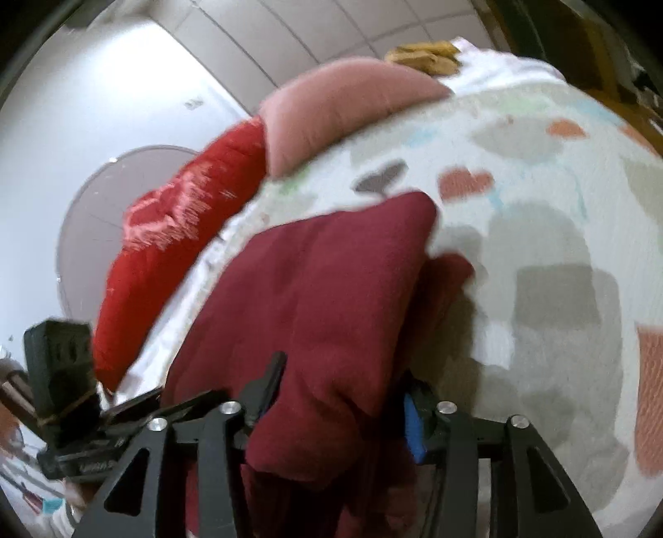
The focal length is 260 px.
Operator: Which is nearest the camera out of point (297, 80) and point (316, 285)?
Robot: point (316, 285)
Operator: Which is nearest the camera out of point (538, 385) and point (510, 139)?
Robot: point (538, 385)
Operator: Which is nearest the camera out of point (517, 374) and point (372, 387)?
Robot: point (372, 387)
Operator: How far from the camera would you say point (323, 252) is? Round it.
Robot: approx. 15cm
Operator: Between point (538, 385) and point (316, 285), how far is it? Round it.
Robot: approx. 13cm
